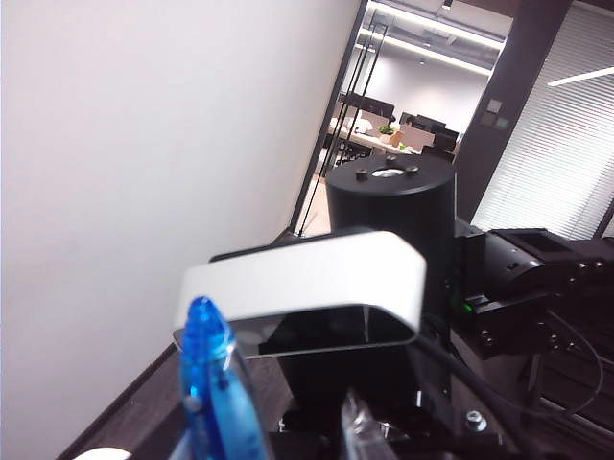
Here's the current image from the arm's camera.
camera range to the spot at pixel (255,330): 0.121 meters
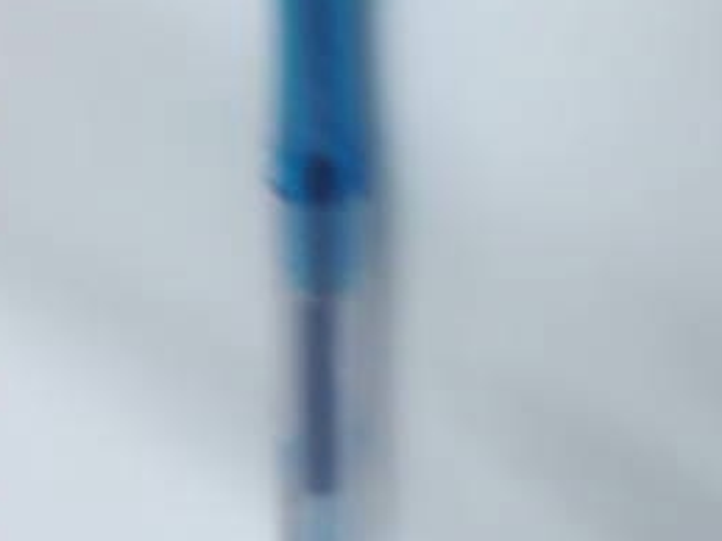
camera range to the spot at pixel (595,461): 0.164 meters
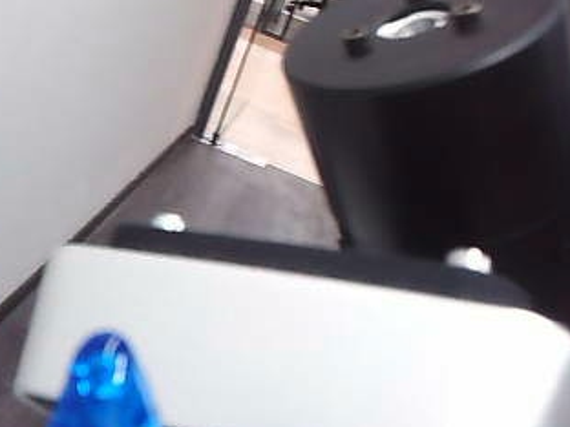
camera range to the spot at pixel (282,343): 0.115 meters
